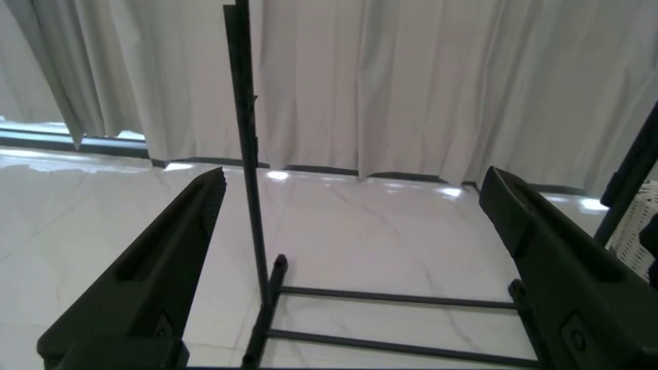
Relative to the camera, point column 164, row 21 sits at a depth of 4.2 feet.
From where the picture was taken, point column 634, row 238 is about 2.1 feet away.
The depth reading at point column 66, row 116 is 4.8 feet.
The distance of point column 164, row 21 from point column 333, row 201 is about 3.2 feet.
